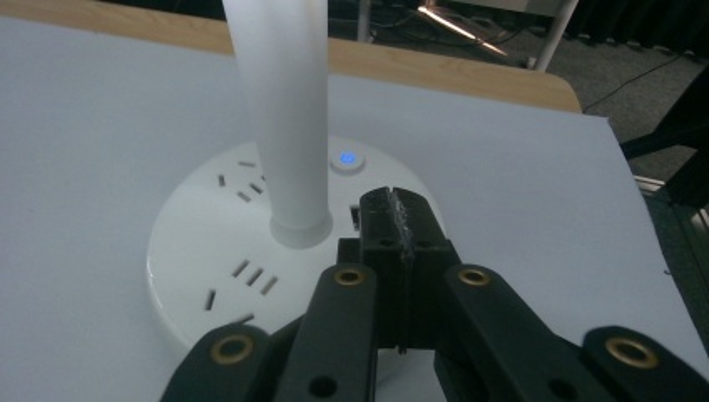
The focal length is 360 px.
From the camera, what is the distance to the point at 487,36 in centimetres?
186.0

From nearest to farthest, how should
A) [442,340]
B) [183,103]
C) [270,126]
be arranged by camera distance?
[442,340] → [270,126] → [183,103]

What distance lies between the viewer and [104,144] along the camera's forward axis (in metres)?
0.21

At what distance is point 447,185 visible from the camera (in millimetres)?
208

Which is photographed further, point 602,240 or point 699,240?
point 699,240

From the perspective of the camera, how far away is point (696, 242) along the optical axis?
1.02m

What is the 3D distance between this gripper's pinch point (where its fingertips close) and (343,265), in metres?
0.04

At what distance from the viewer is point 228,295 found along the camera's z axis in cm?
12.4

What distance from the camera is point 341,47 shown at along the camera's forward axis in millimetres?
348

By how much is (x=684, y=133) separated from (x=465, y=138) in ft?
3.91

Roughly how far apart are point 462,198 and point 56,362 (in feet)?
0.63

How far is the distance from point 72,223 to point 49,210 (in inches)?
0.67

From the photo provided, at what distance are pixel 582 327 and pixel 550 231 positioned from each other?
0.168 feet

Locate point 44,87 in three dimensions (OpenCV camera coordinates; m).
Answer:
(-0.210, -0.076, 0.245)

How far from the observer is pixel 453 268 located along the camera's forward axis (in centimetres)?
7.3

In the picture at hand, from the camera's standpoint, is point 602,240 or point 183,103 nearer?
point 602,240

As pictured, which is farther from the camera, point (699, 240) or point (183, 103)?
point (699, 240)

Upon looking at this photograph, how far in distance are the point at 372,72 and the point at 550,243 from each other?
0.21 m

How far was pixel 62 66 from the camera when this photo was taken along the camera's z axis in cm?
26.3

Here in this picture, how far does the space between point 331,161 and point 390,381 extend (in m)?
0.09

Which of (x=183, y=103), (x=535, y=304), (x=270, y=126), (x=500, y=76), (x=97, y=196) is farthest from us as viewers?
(x=500, y=76)

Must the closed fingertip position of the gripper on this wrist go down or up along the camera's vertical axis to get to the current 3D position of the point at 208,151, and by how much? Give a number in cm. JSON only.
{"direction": "up", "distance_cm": 3.5}

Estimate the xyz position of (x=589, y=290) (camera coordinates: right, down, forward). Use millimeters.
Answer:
(110, 42, 169)

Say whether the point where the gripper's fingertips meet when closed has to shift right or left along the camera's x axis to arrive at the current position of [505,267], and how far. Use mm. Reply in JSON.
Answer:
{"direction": "right", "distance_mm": 64}

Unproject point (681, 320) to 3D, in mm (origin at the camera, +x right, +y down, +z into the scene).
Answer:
(147, 54, 162)

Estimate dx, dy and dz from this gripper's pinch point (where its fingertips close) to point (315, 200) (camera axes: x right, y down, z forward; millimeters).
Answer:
(-22, -7, 12)

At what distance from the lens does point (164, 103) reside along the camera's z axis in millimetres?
242
